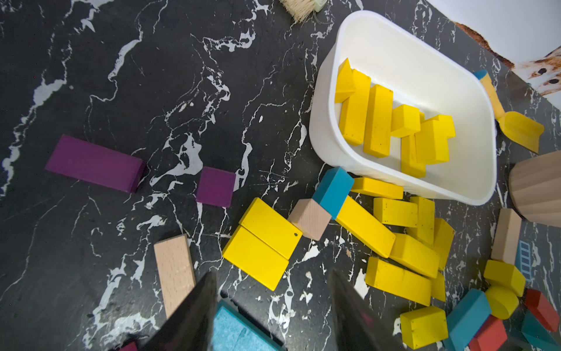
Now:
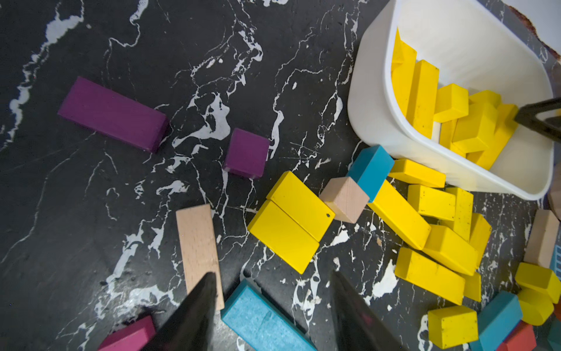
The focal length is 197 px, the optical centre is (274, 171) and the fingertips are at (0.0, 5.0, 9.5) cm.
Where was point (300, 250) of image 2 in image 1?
[271, 269]
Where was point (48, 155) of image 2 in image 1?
[37, 204]
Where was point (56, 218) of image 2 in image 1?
[46, 260]
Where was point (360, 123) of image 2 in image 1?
[320, 149]
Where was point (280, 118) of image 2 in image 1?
[249, 149]
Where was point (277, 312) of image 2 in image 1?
[252, 328]
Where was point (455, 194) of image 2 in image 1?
[417, 202]
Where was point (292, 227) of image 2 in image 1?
[262, 248]
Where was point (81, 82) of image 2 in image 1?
[65, 139]
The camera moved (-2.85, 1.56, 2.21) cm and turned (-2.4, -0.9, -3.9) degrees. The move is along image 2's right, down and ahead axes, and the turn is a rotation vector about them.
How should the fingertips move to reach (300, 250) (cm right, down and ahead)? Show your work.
In image 1: (271, 269)
Lens distortion: small
With the camera's turn undone = (271, 269) rotated by (2.4, 0.9, 3.9) degrees = (268, 259)
Disparity in x = 268 - 300 = -32 px
Pixels from centre = 268 - 274 = -6 px
Depth = (focal length * move right - pixels from centre * move ahead) / disparity = (197 * (-2.85) - (-6) * 2.21) / (-32) = (-561.45 - (-13.26)) / (-32) = -548.19 / (-32) = 17.1 cm
Right of the camera ≈ 2.3 cm
Down from the camera ≈ 6.4 cm
Offset = (right, down, depth) - fingertips = (2.3, 6.4, 17.1) - (0.0, 5.0, 9.5) = (2.3, 1.4, 7.6) cm
Between the fingers? no
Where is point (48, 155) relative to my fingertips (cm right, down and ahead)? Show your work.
In image 1: (37, 204)
Lens distortion: small, but non-square pixels can throw off triangulation
Estimated depth ≈ 13.6 cm
Right of the camera = (x - centre x) * depth / focal length = (48 - 274) * 13.6 / 197 = -15.6 cm
Down from the camera = (y - centre y) * depth / focal length = (155 - 171) * 13.6 / 197 = -1.1 cm
Offset = (right, down, depth) - fingertips = (-15.6, -1.1, 13.6) - (0.0, 5.0, 9.5) = (-15.6, -6.1, 4.1) cm
Between the fingers? no
